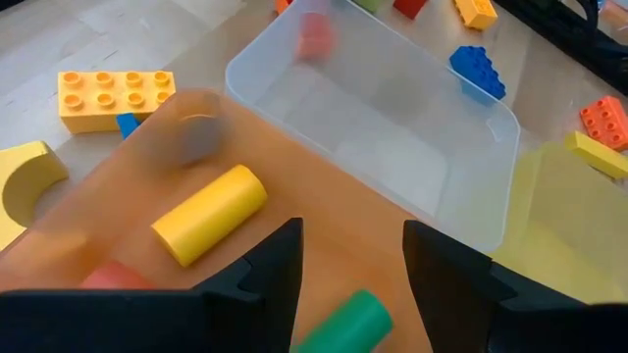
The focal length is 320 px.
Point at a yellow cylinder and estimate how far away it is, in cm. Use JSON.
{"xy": [199, 222], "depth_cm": 17.0}
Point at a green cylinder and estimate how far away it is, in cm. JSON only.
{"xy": [351, 331], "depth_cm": 17.2}
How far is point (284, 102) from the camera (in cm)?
25.6
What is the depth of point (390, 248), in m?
0.205
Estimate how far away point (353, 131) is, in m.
0.267
